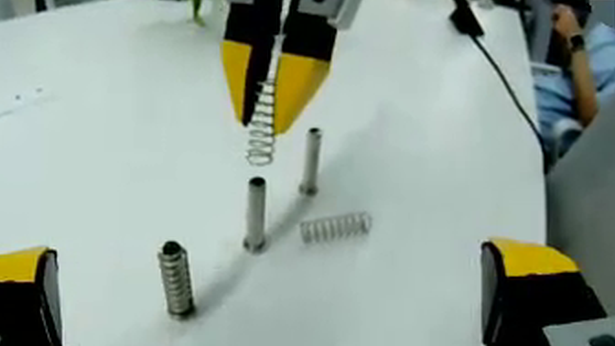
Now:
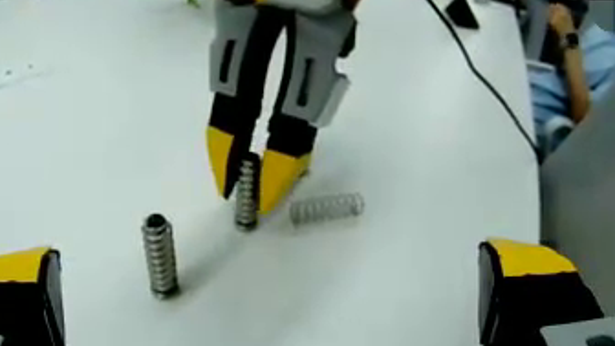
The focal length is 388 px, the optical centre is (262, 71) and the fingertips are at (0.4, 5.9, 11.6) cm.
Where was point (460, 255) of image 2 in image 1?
[464, 262]
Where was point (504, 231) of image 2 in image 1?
[508, 233]
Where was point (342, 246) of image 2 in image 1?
[352, 263]
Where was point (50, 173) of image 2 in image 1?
[64, 198]
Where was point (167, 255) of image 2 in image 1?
[182, 279]
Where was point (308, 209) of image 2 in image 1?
[318, 228]
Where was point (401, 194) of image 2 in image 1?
[409, 207]
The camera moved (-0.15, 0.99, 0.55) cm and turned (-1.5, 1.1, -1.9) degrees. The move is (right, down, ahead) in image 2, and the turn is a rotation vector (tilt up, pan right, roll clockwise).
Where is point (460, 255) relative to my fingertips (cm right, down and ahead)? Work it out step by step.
In image 1: (464, 262)
Lens distortion: too large to triangulate
Estimated depth ≈ 22.9 cm
Right of the camera ≈ 14.1 cm
Down from the camera ≈ 13.2 cm
From the fingertips = (right, down, depth) − fingertips = (14.1, 13.2, 22.9) − (0.4, 5.9, 11.6) = (13.7, 7.3, 11.3) cm
Would the fingertips close on that exact spot? no
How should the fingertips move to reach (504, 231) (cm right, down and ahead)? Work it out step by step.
In image 1: (508, 233)
Lens distortion: too large to triangulate
Estimated depth ≈ 24.9 cm
Right of the camera ≈ 19.4 cm
Down from the camera ≈ 12.9 cm
From the fingertips = (right, down, depth) − fingertips = (19.4, 12.9, 24.9) − (0.4, 5.9, 11.6) = (19.0, 7.0, 13.3) cm
Would the fingertips close on that exact spot? no
